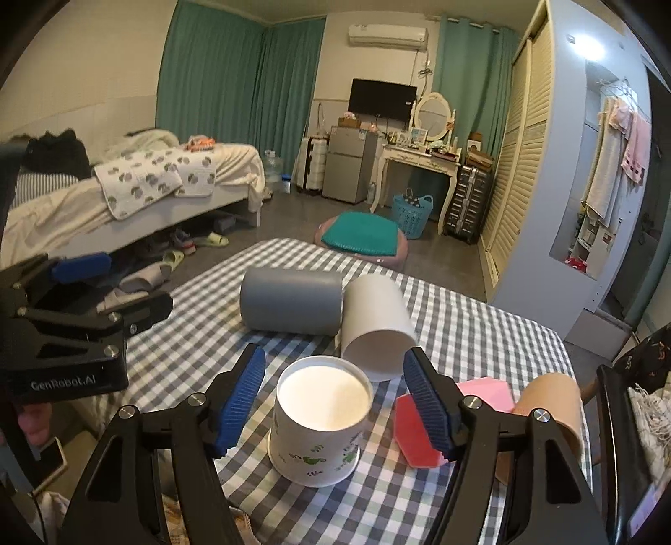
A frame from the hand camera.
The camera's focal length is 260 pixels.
Out of point (478, 182) and point (366, 317), which is closer in?
=> point (366, 317)
Estimate depth: point (136, 293). I need it in m. Leave out the unit.
=> 0.956
depth from camera for point (295, 428)
I need it in m. Leave out the unit.
=> 0.116
How far back from the lens is point (543, 304) in m? Leave out the unit.
=> 1.106
Can you tell how far point (145, 245) is from the camera in m? Leave out the unit.
=> 1.253
